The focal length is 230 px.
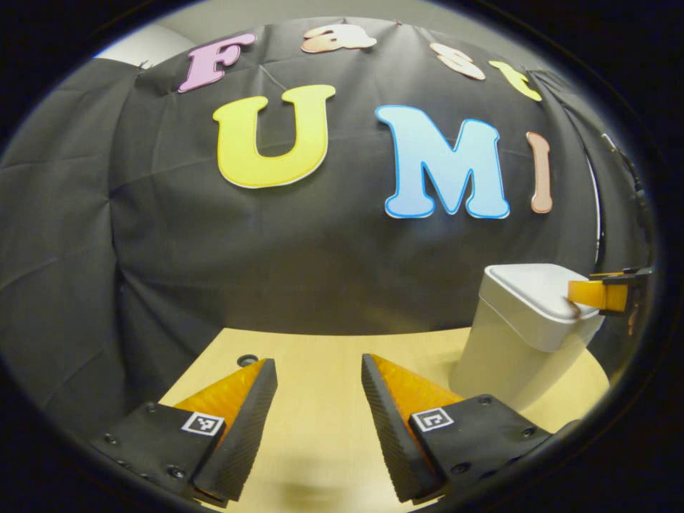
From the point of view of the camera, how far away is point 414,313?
595 millimetres

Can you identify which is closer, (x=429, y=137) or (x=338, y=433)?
(x=338, y=433)

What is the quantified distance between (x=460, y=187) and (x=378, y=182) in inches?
8.23

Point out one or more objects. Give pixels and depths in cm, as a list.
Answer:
- wooden bench (315, 356): 55.3 cm
- black cloth wall (286, 271): 56.6 cm

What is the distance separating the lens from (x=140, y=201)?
506 millimetres

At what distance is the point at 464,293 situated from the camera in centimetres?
57.5

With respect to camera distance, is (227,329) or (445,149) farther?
(227,329)

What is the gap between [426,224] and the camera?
1.716 ft

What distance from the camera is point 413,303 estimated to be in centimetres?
58.6

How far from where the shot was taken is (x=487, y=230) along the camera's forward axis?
0.526m

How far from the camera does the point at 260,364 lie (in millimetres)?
126

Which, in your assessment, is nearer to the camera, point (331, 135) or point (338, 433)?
point (338, 433)

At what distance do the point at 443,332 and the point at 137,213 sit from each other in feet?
3.611

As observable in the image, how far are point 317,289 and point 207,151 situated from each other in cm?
52.9

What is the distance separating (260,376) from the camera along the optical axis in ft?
0.363

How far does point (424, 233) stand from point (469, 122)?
0.393 metres

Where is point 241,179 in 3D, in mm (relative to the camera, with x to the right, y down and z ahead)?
(-242, -219, 498)

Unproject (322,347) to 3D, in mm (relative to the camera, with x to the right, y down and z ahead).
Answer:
(-49, 289, 594)
